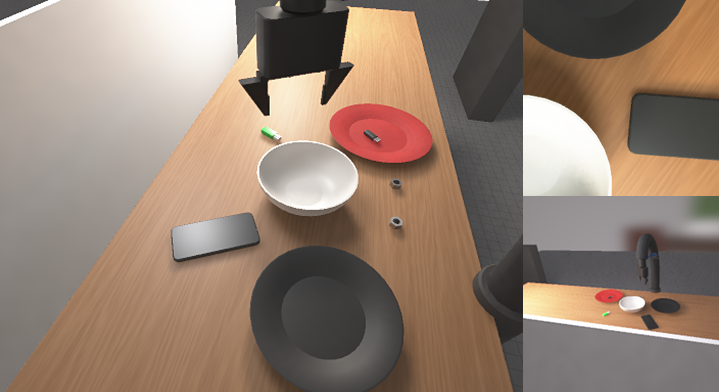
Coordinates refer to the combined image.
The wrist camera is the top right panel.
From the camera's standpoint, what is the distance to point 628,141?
373 mm

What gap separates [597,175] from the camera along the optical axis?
13.87 inches

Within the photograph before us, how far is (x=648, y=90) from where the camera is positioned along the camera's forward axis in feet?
1.223

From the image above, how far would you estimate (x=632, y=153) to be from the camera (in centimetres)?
38.2

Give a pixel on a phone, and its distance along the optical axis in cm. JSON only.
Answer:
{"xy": [694, 127], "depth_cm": 37.6}

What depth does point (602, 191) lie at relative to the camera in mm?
345

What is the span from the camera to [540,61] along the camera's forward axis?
0.355 m

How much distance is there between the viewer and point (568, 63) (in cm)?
35.8

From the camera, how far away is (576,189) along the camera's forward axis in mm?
370
